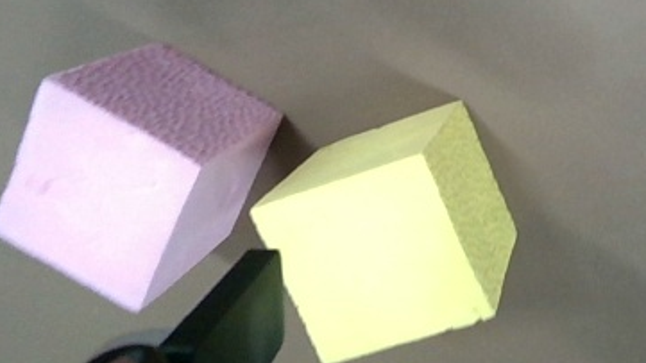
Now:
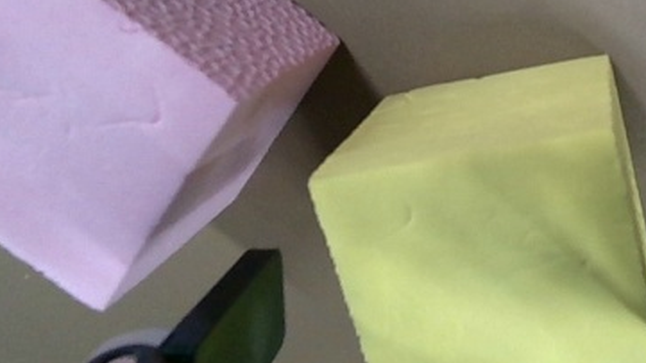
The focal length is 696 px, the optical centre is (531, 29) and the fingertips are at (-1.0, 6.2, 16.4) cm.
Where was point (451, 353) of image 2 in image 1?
[357, 308]
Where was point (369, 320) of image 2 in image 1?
[303, 294]
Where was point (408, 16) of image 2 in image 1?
[327, 91]
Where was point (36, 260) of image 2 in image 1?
[96, 281]
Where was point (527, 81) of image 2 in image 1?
[403, 126]
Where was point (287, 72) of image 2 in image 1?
[238, 142]
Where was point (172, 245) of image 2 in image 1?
[187, 264]
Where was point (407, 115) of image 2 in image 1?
[324, 159]
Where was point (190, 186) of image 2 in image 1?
[183, 224]
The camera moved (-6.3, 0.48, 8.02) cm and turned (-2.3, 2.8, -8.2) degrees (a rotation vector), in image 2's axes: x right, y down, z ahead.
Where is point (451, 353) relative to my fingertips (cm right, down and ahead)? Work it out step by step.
Match in image 1: (357, 308)
Lens distortion: small
Without the rotation = (357, 308) rotated by (2.3, -2.8, 8.2) degrees = (287, 250)
Disparity in x = 287 − 451 = -164 px
Pixels from centre = 287 − 531 = -244 px
Depth = (focal length × move right − pixels from centre × move ahead) / disparity = (696 × (-6.3) − (-244) × 8.02) / (-164) = (-4384.8 − (-1956.88)) / (-164) = -2427.92 / (-164) = 14.8 cm
Right of the camera = (x − centre x) × depth / focal length = (451 − 531) × 14.8 / 696 = -1.7 cm
Down from the camera = (y − centre y) × depth / focal length = (353 − 29) × 14.8 / 696 = 6.9 cm
Offset = (right, down, depth) − fingertips = (-1.7, 6.9, 14.8) − (-1.0, 6.2, 16.4) = (-0.7, 0.7, -1.6) cm
Between the fingers? yes
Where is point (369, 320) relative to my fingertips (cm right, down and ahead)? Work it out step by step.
Match in image 1: (303, 294)
Lens distortion: small
Without the rotation = (303, 294) rotated by (2.3, -2.8, 8.2) degrees = (234, 230)
Disparity in x = 234 − 369 = -135 px
Pixels from centre = 234 − 531 = -297 px
Depth = (focal length × move right − pixels from centre × move ahead) / disparity = (696 × (-6.3) − (-297) × 8.02) / (-135) = (-4384.8 − (-2381.94)) / (-135) = -2002.86 / (-135) = 14.8 cm
Right of the camera = (x − centre x) × depth / focal length = (369 − 531) × 14.8 / 696 = -3.4 cm
Down from the camera = (y − centre y) × depth / focal length = (320 − 29) × 14.8 / 696 = 6.2 cm
Offset = (right, down, depth) − fingertips = (-3.4, 6.2, 14.8) − (-1.0, 6.2, 16.4) = (-2.4, 0.0, -1.6) cm
Between the fingers? maybe
